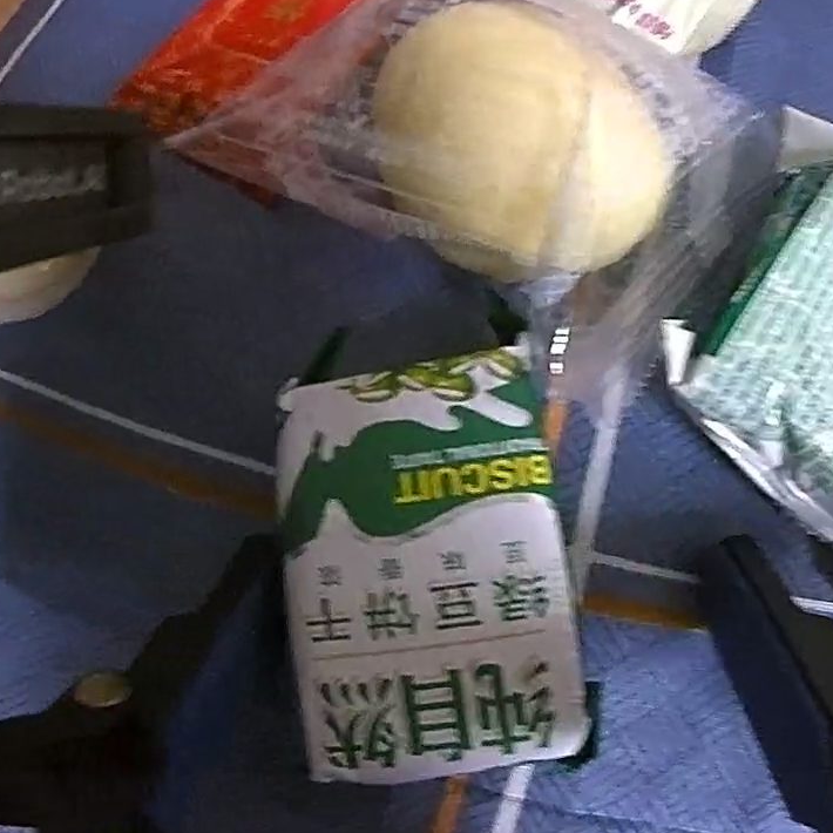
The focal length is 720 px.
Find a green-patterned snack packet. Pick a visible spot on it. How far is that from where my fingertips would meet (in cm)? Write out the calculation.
Where the fingertips would meet: at (498, 549), depth: about 12.9 cm
Green-patterned snack packet: at (418, 519), depth: about 9.8 cm
Ahead = object depth - fingertip depth = 9.8 - 12.9 = -3.1 cm
Right of the fingertips: about -1.1 cm
Down from the fingertips: about -1.3 cm
Straight-line distance = sqrt(ahead^2 + right^2 + down^2) = sqrt((-3.1)^2 + (-1.1)^2 + (-1.3)^2) = 3.5 cm
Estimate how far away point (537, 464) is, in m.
0.101
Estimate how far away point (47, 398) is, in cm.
13.3
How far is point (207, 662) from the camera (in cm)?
7.9
